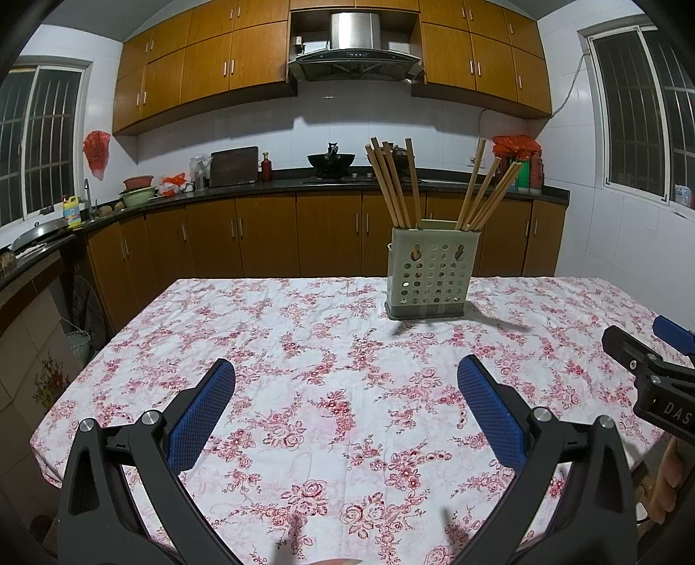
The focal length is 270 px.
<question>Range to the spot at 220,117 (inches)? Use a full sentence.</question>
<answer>Seen from the camera, the spot at 220,117 lies at a depth of 67.9 in.</answer>
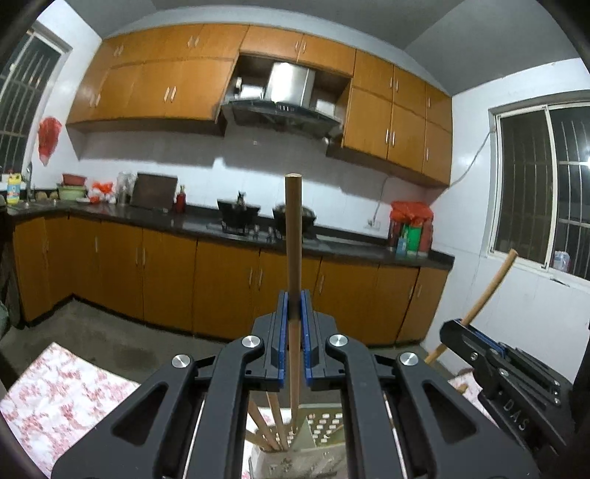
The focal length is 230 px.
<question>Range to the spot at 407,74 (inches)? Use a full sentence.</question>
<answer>Seen from the camera, the spot at 407,74 lies at a depth of 57.9 in.</answer>
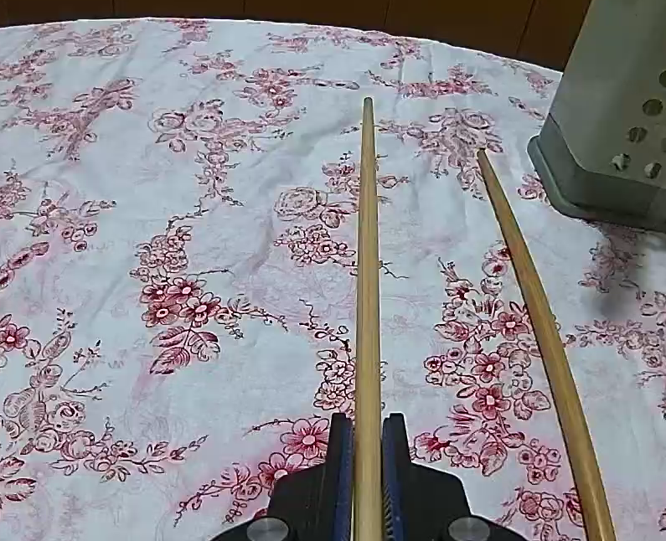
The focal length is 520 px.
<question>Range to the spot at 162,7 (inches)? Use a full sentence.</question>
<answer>Seen from the camera, the spot at 162,7 lies at a depth of 48.3 in.</answer>
